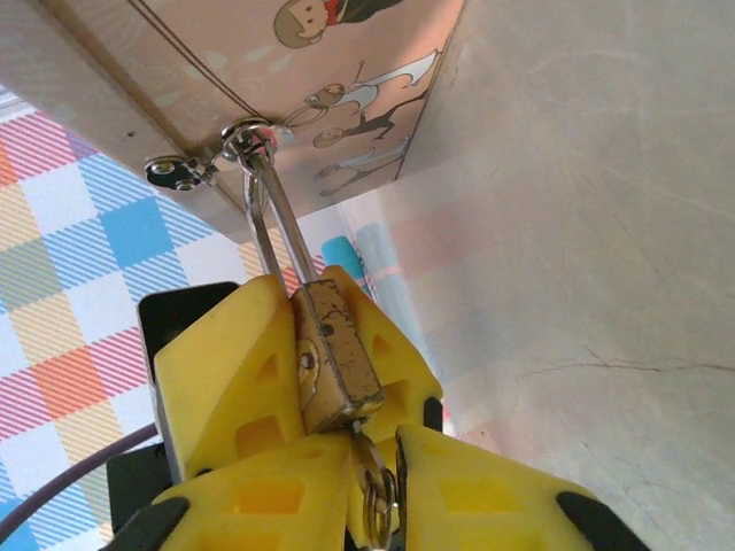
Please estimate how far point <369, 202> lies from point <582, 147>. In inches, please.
10.3

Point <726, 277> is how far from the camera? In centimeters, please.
6.1

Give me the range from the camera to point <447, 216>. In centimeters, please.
17.0

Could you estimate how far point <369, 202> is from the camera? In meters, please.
0.337

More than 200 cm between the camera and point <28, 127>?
nope

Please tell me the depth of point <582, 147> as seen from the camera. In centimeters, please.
8.0

